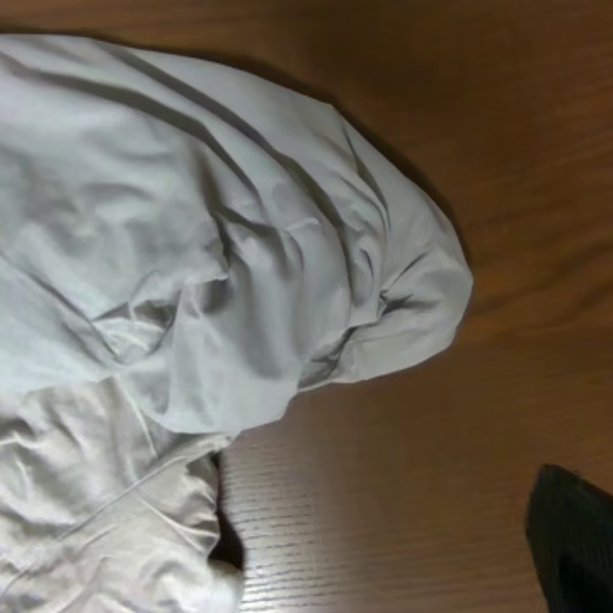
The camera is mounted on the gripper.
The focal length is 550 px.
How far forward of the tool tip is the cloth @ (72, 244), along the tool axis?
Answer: 8.7 in
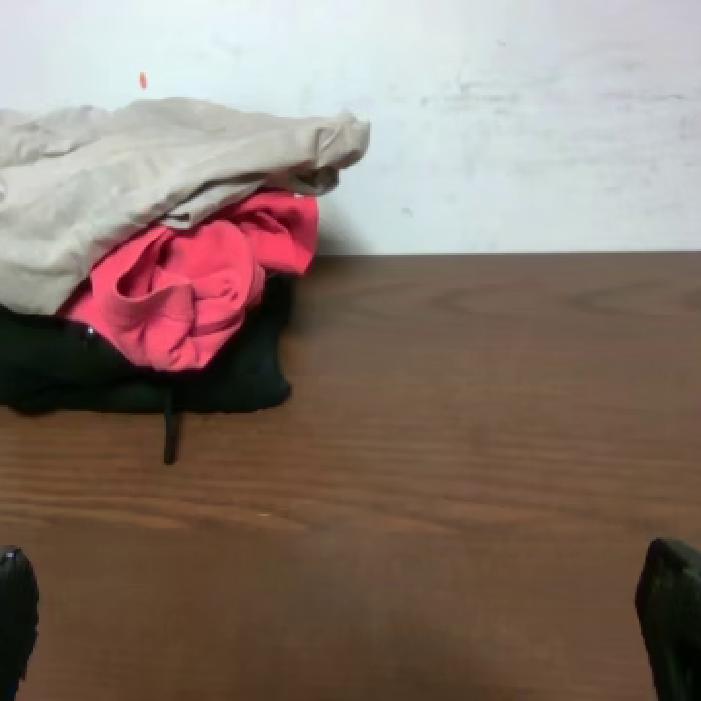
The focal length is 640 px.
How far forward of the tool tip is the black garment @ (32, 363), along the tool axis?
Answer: 10.6 in
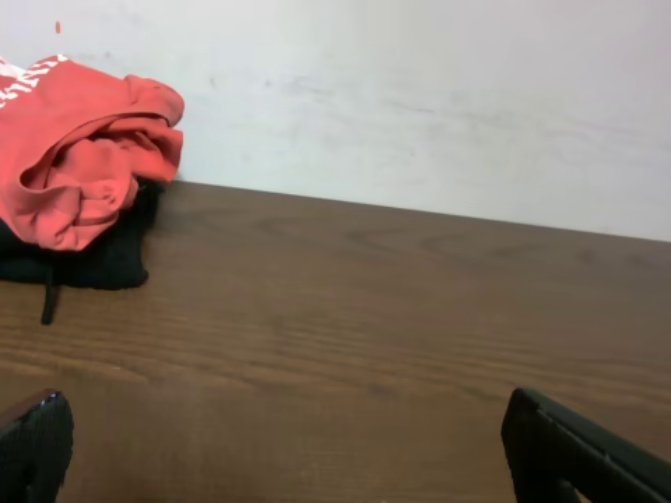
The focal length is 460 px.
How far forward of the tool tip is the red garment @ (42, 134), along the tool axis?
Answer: 10.2 in
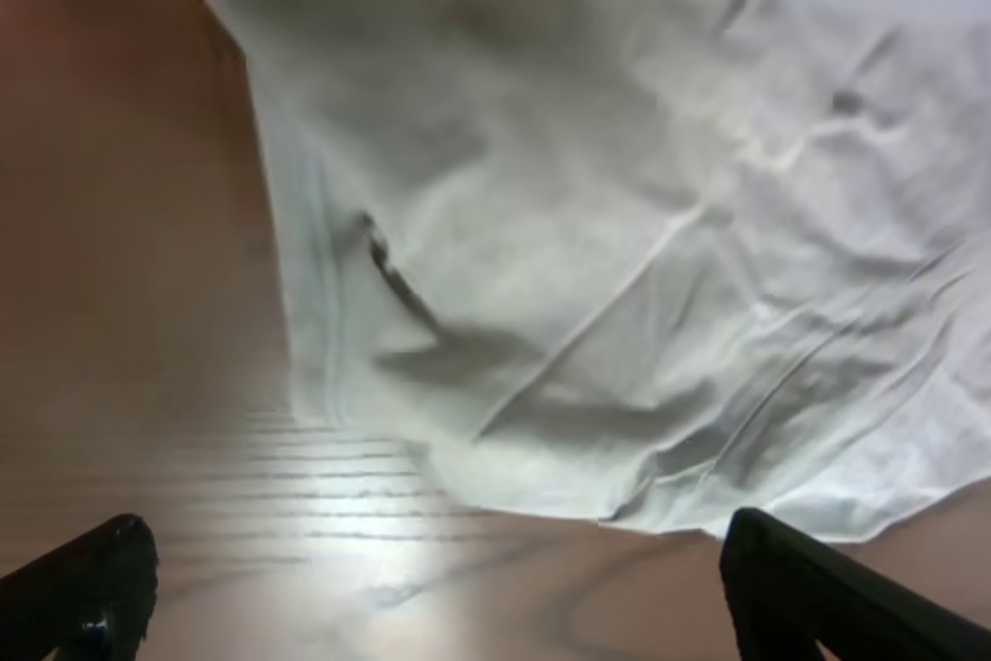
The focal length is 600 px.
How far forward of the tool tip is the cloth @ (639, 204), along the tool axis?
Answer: 5.3 in
